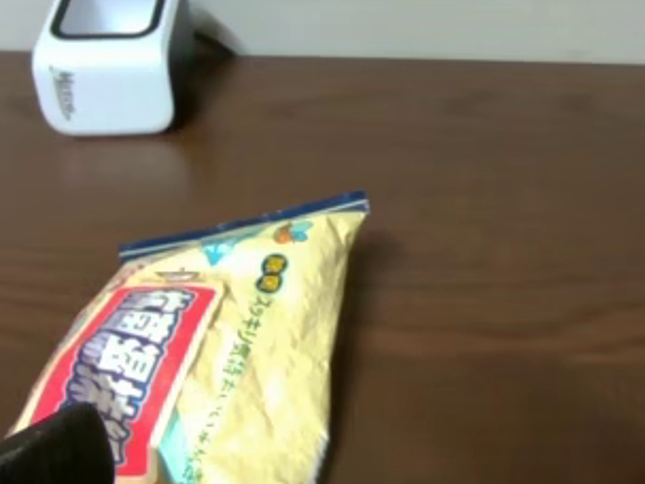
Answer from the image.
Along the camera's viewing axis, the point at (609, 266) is 13.4 in out.
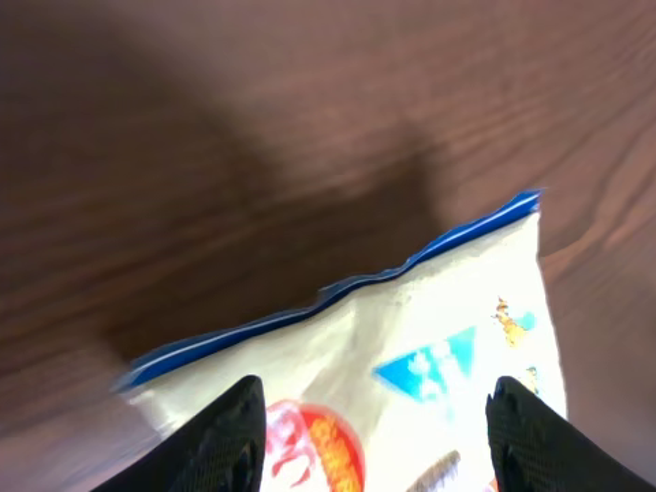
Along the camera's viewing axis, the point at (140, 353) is 5.2 in out.
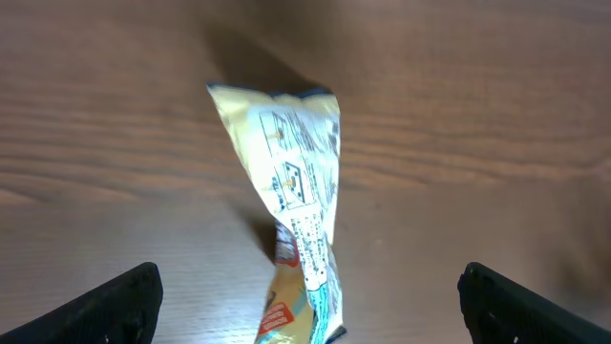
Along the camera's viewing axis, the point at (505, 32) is 13.3 in out.
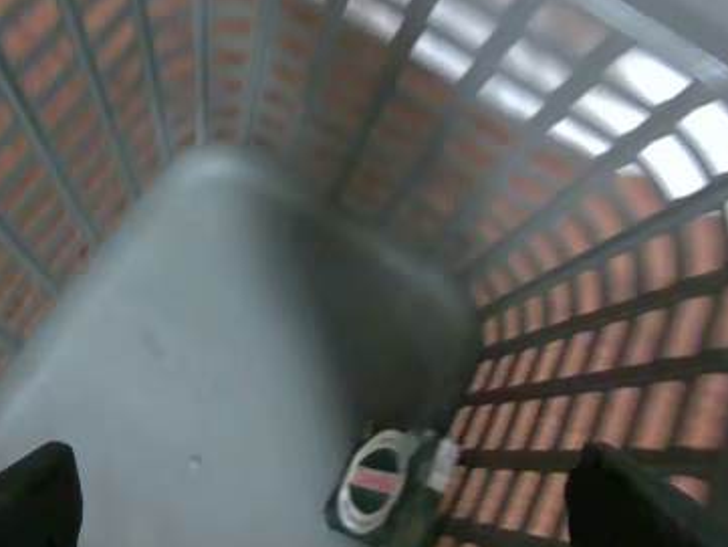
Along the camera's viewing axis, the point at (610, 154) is 10.7 in out.
